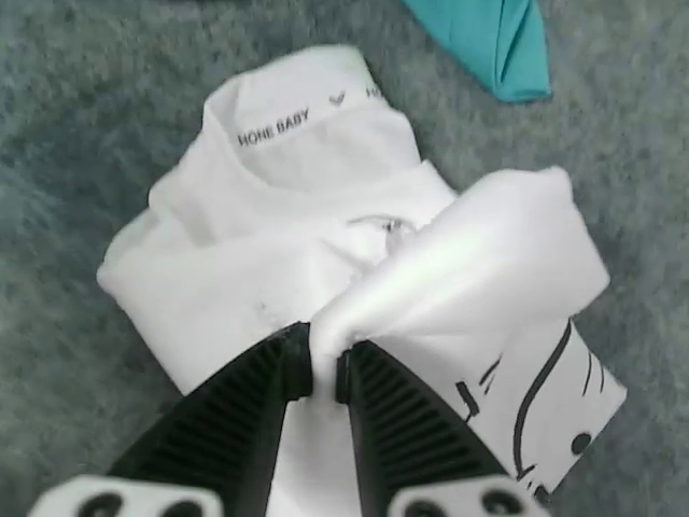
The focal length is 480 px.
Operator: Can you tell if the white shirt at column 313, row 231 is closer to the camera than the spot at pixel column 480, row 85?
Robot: yes
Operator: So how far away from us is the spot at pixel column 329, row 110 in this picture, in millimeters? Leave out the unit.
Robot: 159
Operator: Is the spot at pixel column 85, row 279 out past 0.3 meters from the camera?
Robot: no
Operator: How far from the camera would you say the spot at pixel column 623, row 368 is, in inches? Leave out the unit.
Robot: 7.8
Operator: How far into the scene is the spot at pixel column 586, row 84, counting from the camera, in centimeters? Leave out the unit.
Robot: 18.9
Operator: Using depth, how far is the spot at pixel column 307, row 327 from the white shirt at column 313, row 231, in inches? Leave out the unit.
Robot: 1.2
